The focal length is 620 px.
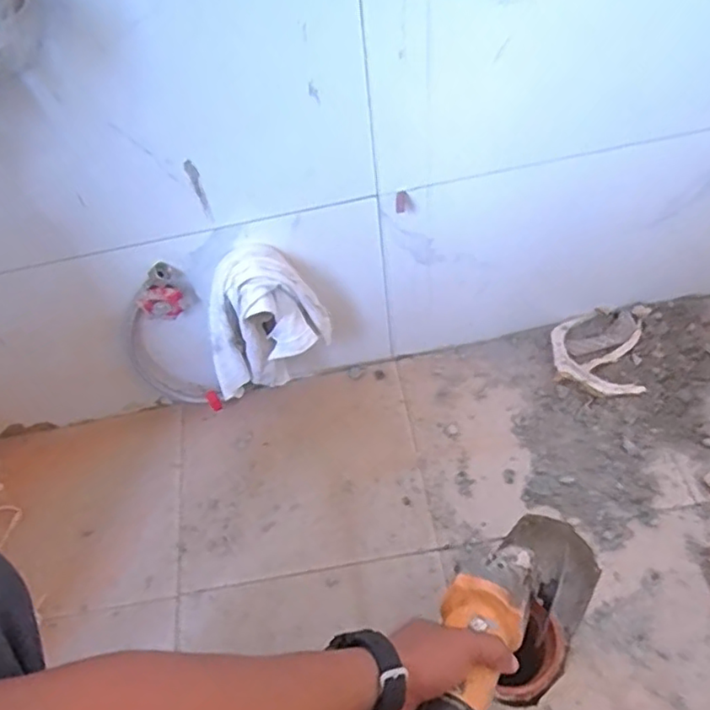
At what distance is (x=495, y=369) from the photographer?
86.5 centimetres

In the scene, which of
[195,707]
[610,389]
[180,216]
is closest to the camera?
[195,707]

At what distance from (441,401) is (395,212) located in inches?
11.24

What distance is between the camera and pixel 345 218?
0.67 meters

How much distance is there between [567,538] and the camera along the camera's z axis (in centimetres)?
72.7

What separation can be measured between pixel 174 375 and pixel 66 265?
216mm

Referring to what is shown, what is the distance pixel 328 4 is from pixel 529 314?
0.50m

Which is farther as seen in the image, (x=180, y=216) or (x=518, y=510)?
(x=518, y=510)

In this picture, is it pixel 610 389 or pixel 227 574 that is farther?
pixel 610 389

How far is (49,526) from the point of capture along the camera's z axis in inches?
31.11

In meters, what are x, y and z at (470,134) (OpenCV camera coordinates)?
(0.115, -0.218, 0.615)

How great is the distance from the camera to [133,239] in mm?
647

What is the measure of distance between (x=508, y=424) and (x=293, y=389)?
296 mm

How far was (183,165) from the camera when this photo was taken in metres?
0.58

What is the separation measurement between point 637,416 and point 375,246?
402mm

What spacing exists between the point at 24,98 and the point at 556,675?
727mm

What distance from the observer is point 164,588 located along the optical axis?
0.73 metres

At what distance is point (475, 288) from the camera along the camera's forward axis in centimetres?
79.3

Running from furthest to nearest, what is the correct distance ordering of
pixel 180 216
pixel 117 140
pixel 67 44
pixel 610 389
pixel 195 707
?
pixel 610 389 > pixel 180 216 > pixel 117 140 > pixel 67 44 > pixel 195 707

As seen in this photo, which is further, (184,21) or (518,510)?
(518,510)

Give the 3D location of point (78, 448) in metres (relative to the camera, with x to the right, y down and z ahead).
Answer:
(-0.380, 0.128, 0.855)

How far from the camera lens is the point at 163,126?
21.60 inches

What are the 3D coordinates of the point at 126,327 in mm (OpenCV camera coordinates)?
(-273, -33, 744)
